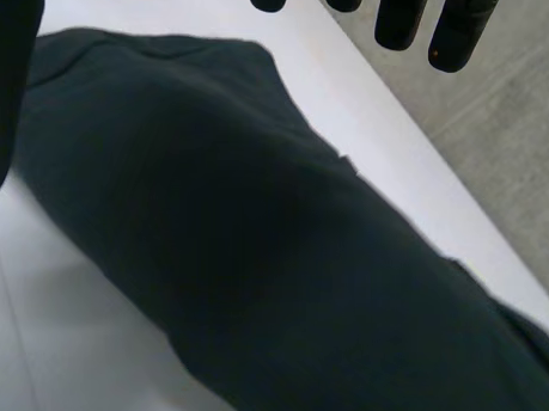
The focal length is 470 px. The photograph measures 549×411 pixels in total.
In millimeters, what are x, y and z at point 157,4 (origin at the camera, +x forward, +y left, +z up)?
(355, 92, 158)

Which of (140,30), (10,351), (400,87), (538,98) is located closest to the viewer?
(10,351)

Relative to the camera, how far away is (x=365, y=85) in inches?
23.14

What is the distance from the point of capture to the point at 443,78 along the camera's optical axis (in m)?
0.609

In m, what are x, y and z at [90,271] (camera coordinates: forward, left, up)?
(0.185, 0.073, -0.026)

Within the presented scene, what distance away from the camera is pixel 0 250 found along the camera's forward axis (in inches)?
6.64

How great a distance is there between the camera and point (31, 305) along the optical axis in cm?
16.5

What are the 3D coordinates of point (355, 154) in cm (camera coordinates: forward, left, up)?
(42.6, -7.3, 4.6)

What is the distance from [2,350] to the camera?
0.497 feet

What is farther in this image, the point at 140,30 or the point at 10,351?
the point at 140,30

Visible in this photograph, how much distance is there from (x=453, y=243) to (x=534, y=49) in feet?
0.874

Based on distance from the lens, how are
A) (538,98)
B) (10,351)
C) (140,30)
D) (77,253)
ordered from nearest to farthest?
(10,351), (77,253), (140,30), (538,98)

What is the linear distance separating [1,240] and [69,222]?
0.028m

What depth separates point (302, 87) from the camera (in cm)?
44.0

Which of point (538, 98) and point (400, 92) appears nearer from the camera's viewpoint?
point (538, 98)

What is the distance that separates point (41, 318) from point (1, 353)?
0.017m

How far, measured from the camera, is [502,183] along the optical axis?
57.1 cm

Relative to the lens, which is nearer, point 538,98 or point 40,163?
point 40,163

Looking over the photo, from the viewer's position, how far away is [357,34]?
684mm

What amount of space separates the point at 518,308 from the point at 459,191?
15.8 centimetres

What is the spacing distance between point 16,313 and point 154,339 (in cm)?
5.2

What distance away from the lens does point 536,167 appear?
1.797ft

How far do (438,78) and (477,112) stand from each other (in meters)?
0.069
